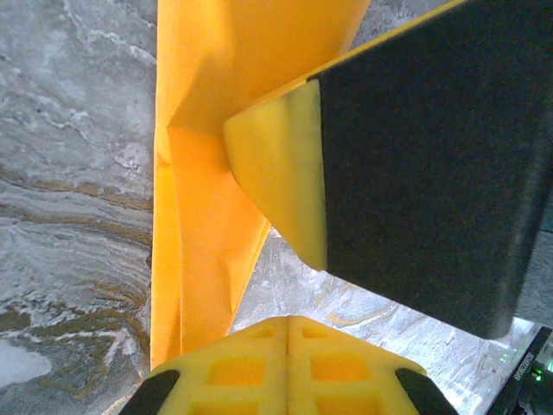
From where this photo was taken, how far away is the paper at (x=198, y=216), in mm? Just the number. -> 86
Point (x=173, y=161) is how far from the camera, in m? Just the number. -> 0.080
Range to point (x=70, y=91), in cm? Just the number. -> 6.7
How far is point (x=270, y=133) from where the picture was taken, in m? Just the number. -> 0.063
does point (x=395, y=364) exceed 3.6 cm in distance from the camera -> yes
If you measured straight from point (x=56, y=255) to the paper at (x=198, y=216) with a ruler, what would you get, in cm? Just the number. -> 3.2
